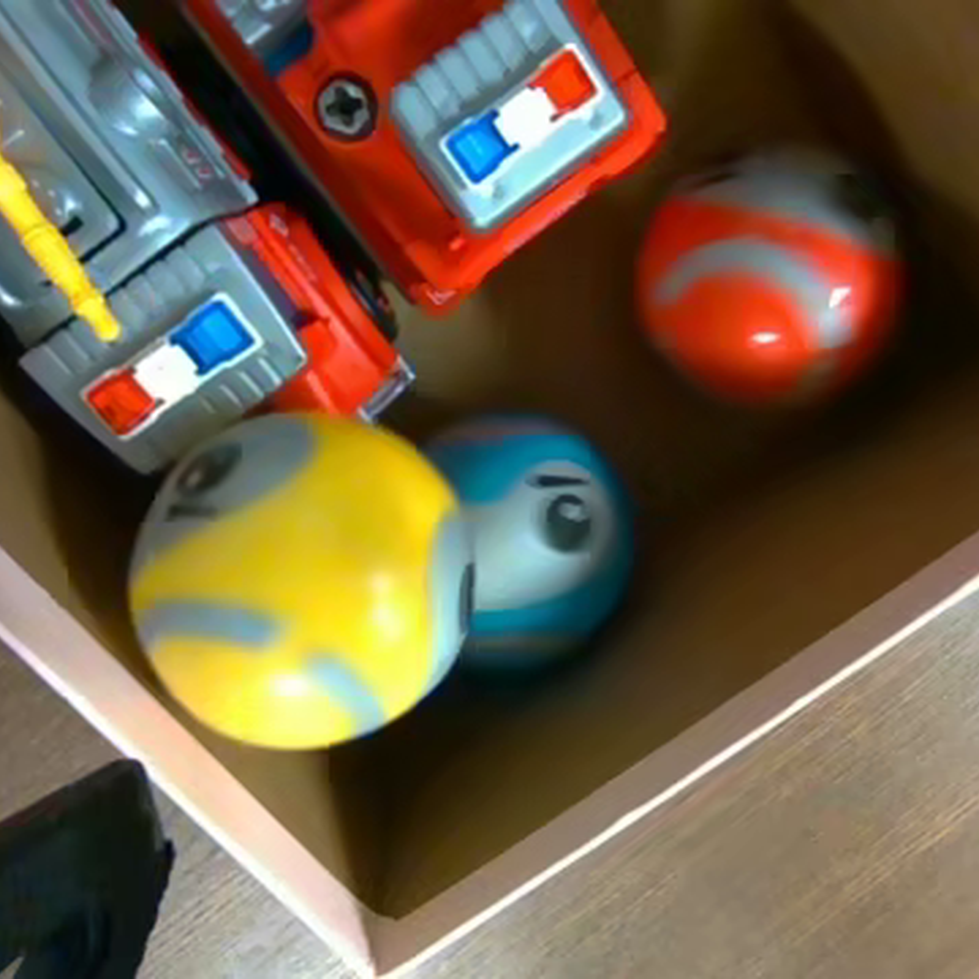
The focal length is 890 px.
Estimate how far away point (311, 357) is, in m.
0.160
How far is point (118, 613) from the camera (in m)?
0.148
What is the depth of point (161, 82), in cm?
14.9
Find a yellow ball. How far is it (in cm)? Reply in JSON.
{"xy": [303, 542], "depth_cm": 14.0}
